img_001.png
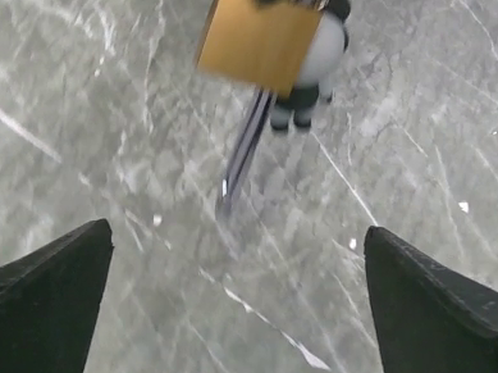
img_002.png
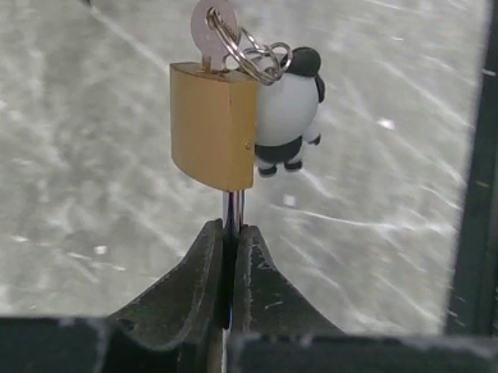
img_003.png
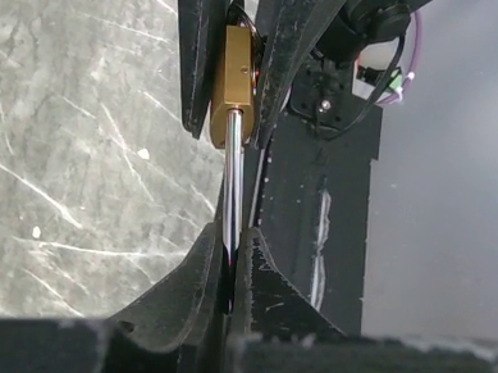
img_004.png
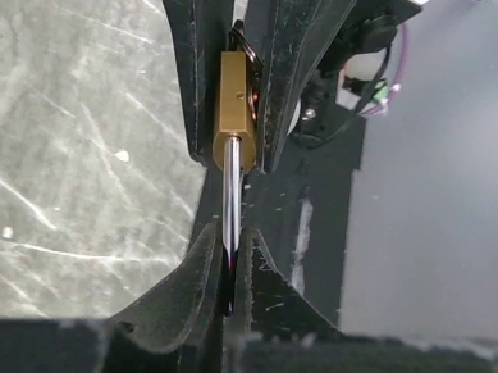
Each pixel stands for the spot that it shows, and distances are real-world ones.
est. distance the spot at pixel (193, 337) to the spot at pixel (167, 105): 16 inches
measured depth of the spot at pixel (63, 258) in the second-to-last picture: 15 inches
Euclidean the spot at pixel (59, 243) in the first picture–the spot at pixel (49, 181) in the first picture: 9 inches
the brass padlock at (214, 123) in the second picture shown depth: 4 inches
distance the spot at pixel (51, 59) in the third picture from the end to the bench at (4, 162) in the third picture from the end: 4 inches
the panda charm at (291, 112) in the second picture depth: 5 inches
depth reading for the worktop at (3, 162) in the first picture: 13 inches
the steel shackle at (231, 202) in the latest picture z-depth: 5 inches
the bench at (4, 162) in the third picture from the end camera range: 14 inches
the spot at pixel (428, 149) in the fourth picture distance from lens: 23 inches
